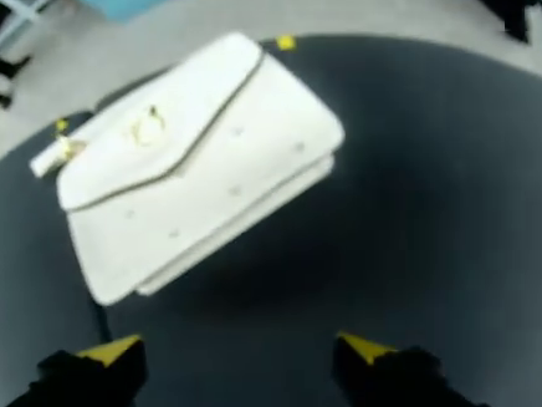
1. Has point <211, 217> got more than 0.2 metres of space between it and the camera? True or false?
False.
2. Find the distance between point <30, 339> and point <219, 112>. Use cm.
Somewhere around 37.3 centimetres.
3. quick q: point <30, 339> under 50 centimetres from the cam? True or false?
True.
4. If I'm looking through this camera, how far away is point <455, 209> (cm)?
The camera is 19.8 centimetres from point <455, 209>.
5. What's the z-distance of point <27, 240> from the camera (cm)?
22.4 centimetres from the camera.
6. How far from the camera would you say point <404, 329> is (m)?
Depth: 0.188 metres.
